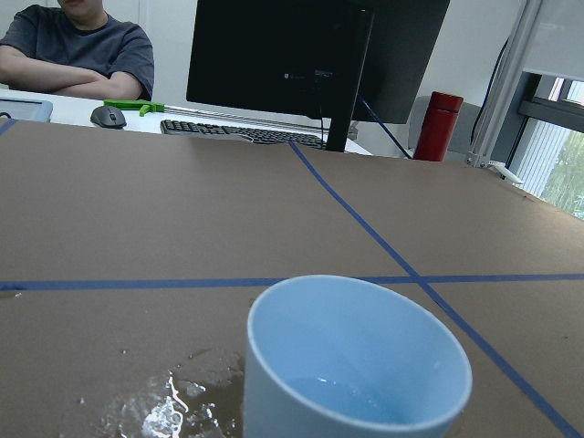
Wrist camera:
whats closer to the camera the monitor seen at 310,54 or the cup seen at 357,365
Use a full sentence.
=> Depth-wise, of the monitor seen at 310,54 and the cup seen at 357,365, the nearer is the cup.
whats closer to the camera the wet puddle seen at 164,411 or the seated person seen at 77,50
Use a full sentence.
=> Depth-wise, of the wet puddle seen at 164,411 and the seated person seen at 77,50, the nearer is the wet puddle.
whats closer to the camera the spot at 254,192 or the spot at 390,48
Use a full sentence.
=> Depth-wise, of the spot at 254,192 and the spot at 390,48, the nearer is the spot at 254,192.
whats closer to the camera the spot at 524,354 or the spot at 402,381
Use a full sentence.
=> Depth-wise, of the spot at 524,354 and the spot at 402,381, the nearer is the spot at 402,381.
whats closer to the camera the spot at 189,148 or the spot at 121,276
Use a full sentence.
=> Depth-wise, of the spot at 189,148 and the spot at 121,276, the nearer is the spot at 121,276.
Estimate depth: the spot at 20,130. Use a full sentence.
=> The spot at 20,130 has a depth from the camera of 21.3 inches.
Report the point-to-point distance between the monitor seen at 310,54 and the wet puddle seen at 164,411. Use a full sentence.
=> In the real scene, the monitor seen at 310,54 and the wet puddle seen at 164,411 are separated by 28.4 inches, point to point.
Please give distance of the cup seen at 357,365 from the seated person seen at 77,50. Use a full sentence.
=> The real-world distance between the cup seen at 357,365 and the seated person seen at 77,50 is approximately 60.1 inches.
